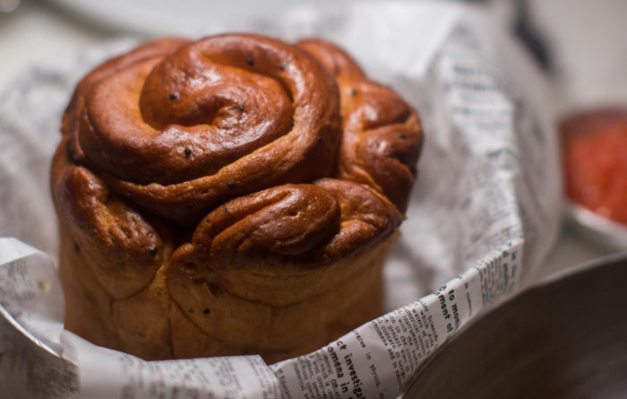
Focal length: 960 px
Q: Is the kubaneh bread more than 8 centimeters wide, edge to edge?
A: yes
